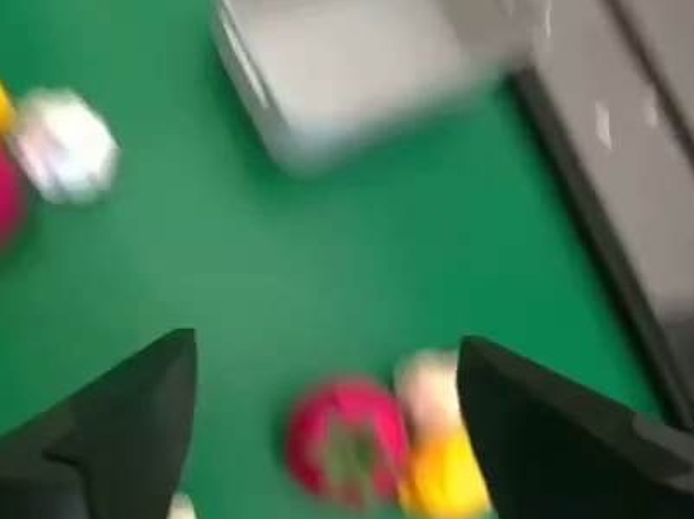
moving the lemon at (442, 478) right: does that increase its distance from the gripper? Yep
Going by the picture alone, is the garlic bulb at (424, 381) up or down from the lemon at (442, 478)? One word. up
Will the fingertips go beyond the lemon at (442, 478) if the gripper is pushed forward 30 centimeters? Yep
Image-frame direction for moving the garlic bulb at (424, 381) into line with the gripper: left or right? left
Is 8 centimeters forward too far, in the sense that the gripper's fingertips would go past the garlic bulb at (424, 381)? Nope
